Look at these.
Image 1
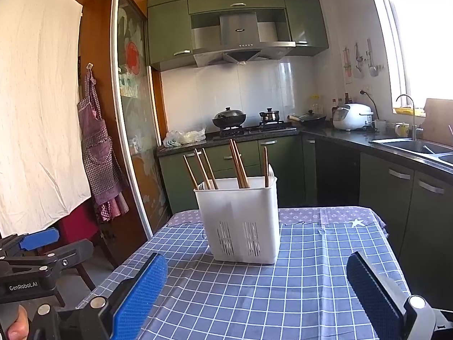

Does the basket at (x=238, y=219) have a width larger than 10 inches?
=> No.
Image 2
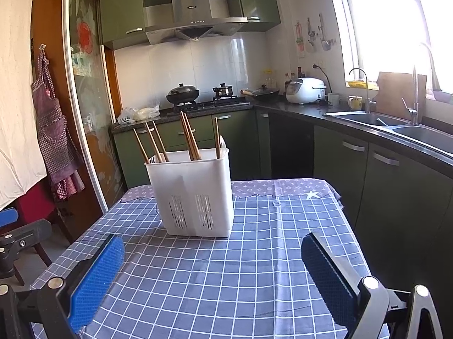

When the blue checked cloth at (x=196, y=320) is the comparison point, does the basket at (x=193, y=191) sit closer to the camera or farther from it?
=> farther
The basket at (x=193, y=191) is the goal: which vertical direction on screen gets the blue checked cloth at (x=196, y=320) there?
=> up
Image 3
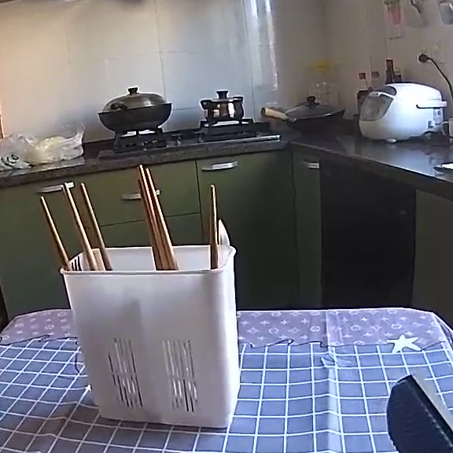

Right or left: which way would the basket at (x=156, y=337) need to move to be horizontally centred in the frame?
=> right
